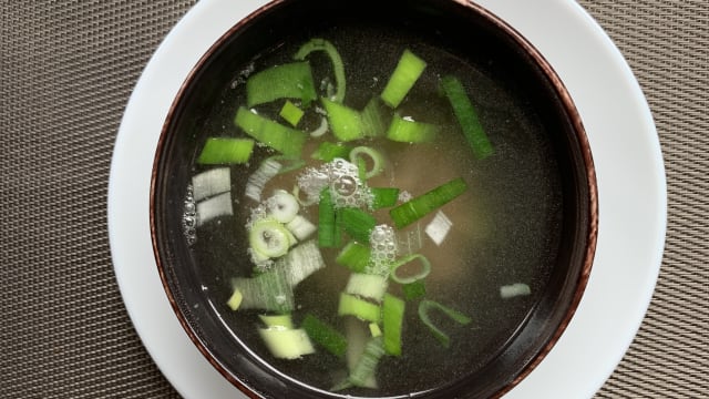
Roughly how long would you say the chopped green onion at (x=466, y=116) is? 2.2 centimetres
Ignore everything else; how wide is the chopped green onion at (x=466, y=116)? 0.5 centimetres
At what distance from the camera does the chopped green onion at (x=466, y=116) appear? 25.5 centimetres
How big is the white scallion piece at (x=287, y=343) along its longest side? 1.4 centimetres
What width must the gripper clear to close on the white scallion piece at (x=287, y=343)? 0.7 centimetres
